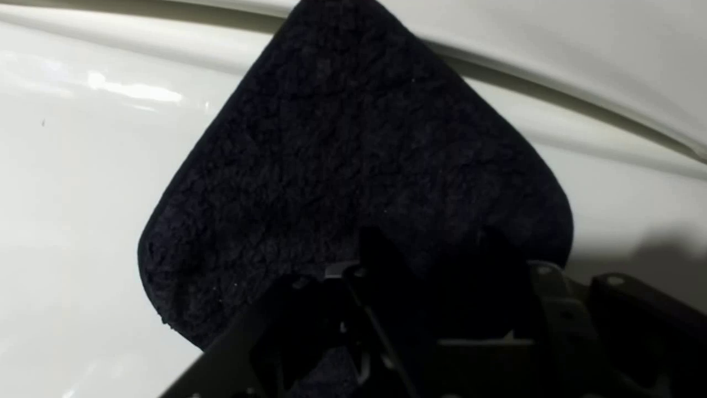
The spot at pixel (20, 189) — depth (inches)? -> The spot at pixel (20, 189) sits about 6.8in away.
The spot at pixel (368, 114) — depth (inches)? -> The spot at pixel (368, 114) sits about 6.3in away.
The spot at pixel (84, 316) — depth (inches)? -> The spot at pixel (84, 316) sits about 7.5in away.
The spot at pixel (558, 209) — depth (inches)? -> The spot at pixel (558, 209) sits about 6.8in away.
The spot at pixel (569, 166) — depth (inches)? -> The spot at pixel (569, 166) sits about 6.9in away.
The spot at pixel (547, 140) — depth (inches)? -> The spot at pixel (547, 140) sits about 6.8in away.
